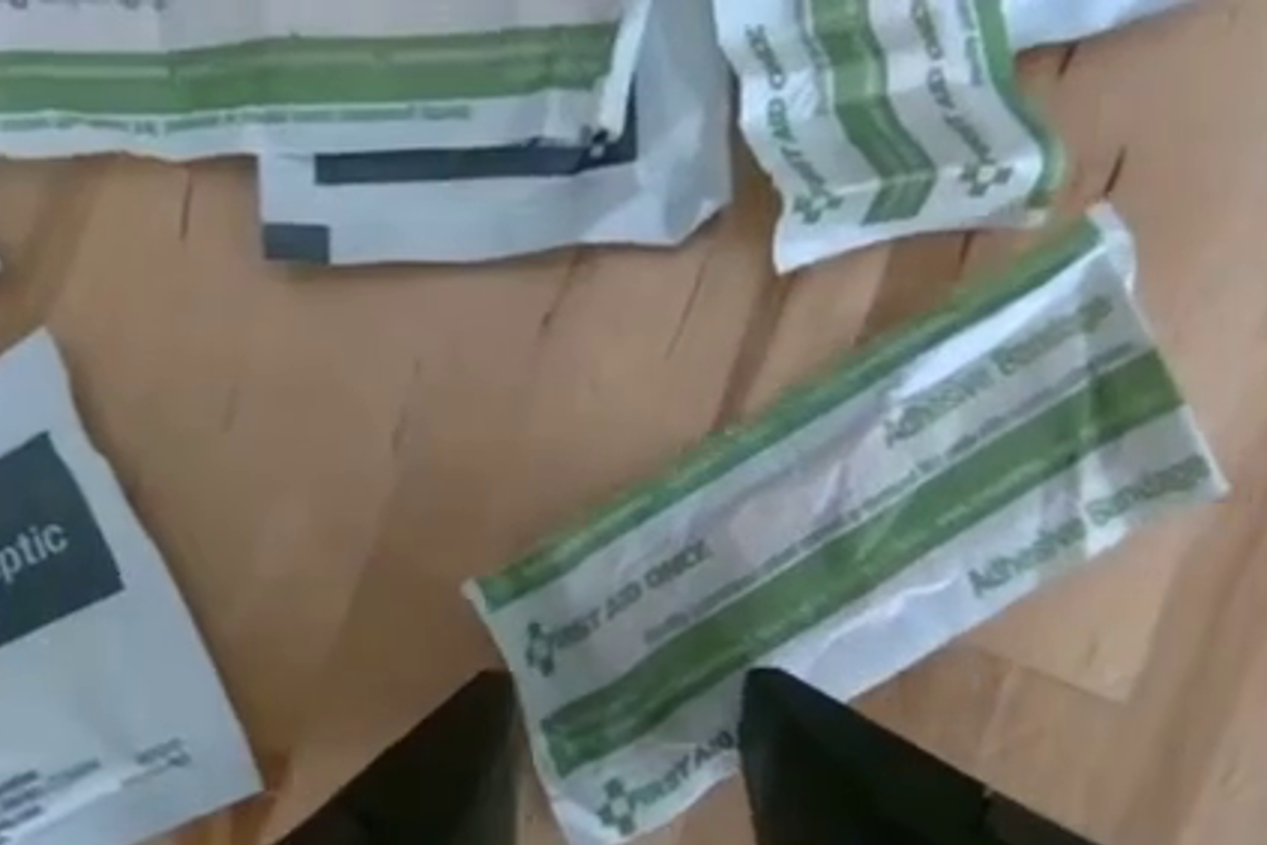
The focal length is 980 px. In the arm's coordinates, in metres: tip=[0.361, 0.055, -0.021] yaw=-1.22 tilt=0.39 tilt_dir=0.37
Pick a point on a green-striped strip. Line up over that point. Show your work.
Green-striped strip: pixel (870, 534)
Spot straight below the gripper: (643, 705)
Error right in the picture ~ 0.020 m
Error up in the picture ~ 0.018 m
Picture right, in the arm's axes = (cos(yaw), sin(yaw)) = (cos(-1.22), sin(-1.22)) = (0.344, -0.939)
Picture up, in the arm's axes = (-sin(yaw), cos(yaw)) = (0.939, 0.344)
Move = error right * picture right + error up * picture up = 0.020 * (0.344, -0.939) + 0.018 * (0.939, 0.344) = (0.024, -0.013) m
New position = tip + move = (0.361, 0.055) + (0.024, -0.013) = (0.385, 0.042) m
Length of the move = sqrt(0.024**2 + (-0.013)**2) = 0.027 m
Lined up to begin with (within 0.02 m)? 0.027 >= 0.02, so no
